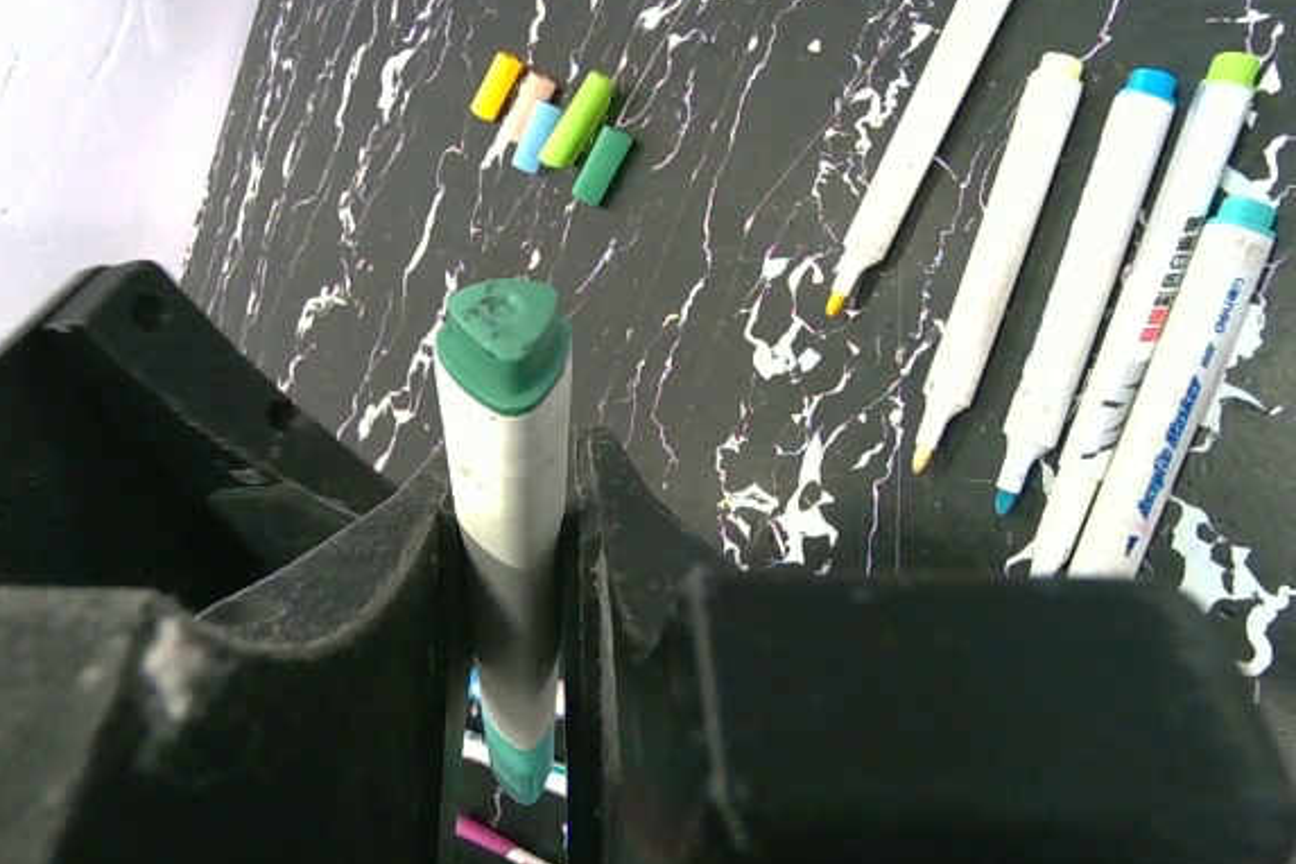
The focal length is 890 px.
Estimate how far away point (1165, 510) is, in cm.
19.9
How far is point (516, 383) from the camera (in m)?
0.092
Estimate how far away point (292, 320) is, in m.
0.554
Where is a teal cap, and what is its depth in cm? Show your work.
Pixel: (505, 342)
Endpoints: (504, 281), (504, 415)
Apparent span = 415 - 281 = 134 px
Real span ~ 1.5 cm
Depth = focal length * real span / apparent span = 890 * 1.5 / 134 = 10.0 cm
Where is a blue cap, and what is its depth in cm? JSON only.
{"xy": [1152, 82], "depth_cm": 20.6}
